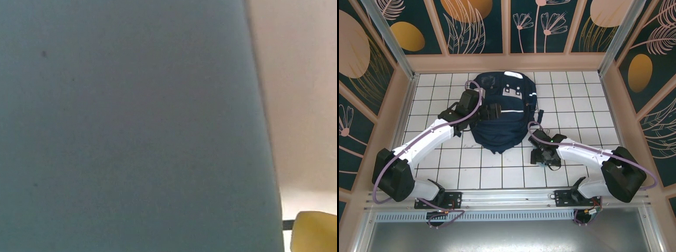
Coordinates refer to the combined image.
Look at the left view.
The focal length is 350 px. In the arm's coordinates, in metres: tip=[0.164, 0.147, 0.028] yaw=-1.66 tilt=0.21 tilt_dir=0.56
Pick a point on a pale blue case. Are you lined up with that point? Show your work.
Pale blue case: pixel (77, 93)
Spot straight below the gripper: (127, 230)
Error right in the image ≈ -0.011 m
Error up in the image ≈ 0.039 m
Image right, in the arm's axes = (cos(yaw), sin(yaw)) = (cos(-1.66), sin(-1.66)) = (-0.089, -0.996)
Image up, in the arm's axes = (-sin(yaw), cos(yaw)) = (0.996, -0.089)
Move = error right * image right + error up * image up = -0.011 * (-0.089, -0.996) + 0.039 * (0.996, -0.089) = (0.040, 0.007) m
New position = tip + move = (0.164, 0.147) + (0.040, 0.007) = (0.204, 0.154) m
Distance to move = sqrt(0.040^2 + 0.007^2) = 0.041 m
Lined up (within 0.02 m)? 0.041 >= 0.02, so no
